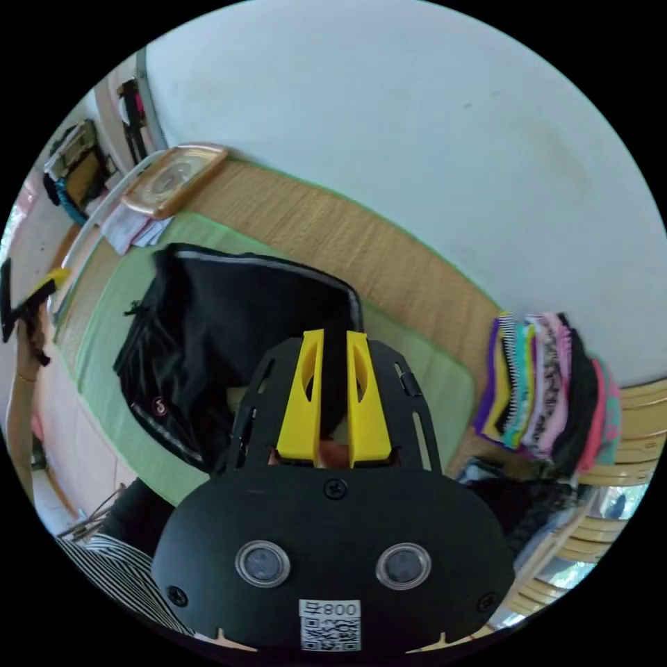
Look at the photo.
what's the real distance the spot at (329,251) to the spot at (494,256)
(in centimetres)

52.2 centimetres.

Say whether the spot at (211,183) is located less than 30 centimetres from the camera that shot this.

No.

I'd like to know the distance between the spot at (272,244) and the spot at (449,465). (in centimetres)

88.4 centimetres.

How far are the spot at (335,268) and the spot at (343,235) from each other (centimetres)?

12.4 centimetres.

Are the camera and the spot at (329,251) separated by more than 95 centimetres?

No.

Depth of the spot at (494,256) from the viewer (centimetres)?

47.0 centimetres.

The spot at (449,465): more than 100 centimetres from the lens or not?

No.

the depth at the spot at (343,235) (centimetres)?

55.5 centimetres.

